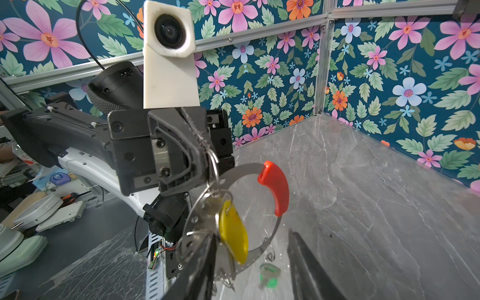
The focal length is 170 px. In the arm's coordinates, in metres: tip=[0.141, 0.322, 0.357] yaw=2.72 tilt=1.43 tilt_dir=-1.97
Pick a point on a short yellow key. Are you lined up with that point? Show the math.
Short yellow key: pixel (233, 233)
Spot straight below the gripper: (250, 242)
Error right in the picture ≈ -0.008 m
Error up in the picture ≈ 0.001 m
Picture right, in the arm's axes = (cos(yaw), sin(yaw)) = (cos(2.72), sin(2.72)) = (-0.912, 0.409)
Picture up, in the arm's axes = (-sin(yaw), cos(yaw)) = (-0.409, -0.912)
Move = error right × picture right + error up × picture up = -0.008 × (-0.912, 0.409) + 0.001 × (-0.409, -0.912) = (0.007, -0.004) m
New position = tip + move = (0.141, 0.322) + (0.007, -0.004) = (0.148, 0.318) m
Distance to move = √(0.007² + (-0.004)²) = 0.008 m
Lined up (within 0.02 m)? 0.008 < 0.02, so yes
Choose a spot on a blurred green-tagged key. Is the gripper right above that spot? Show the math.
Blurred green-tagged key: pixel (270, 279)
Spot straight below the gripper: (250, 242)
Error right in the picture ≈ -0.004 m
Error up in the picture ≈ 0.092 m (measured in the arm's xy plane; from this camera angle, the point appears below the landing spot)
Picture right, in the arm's axes = (cos(yaw), sin(yaw)) = (cos(2.72), sin(2.72)) = (-0.912, 0.409)
Picture up, in the arm's axes = (-sin(yaw), cos(yaw)) = (-0.409, -0.912)
Move = error right × picture right + error up × picture up = -0.004 × (-0.912, 0.409) + 0.092 × (-0.409, -0.912) = (-0.034, -0.086) m
New position = tip + move = (0.141, 0.322) + (-0.034, -0.086) = (0.107, 0.236) m
Distance to move = √((-0.034)² + (-0.086)²) = 0.092 m
Lined up (within 0.02 m)? 0.092 ≥ 0.02, so no
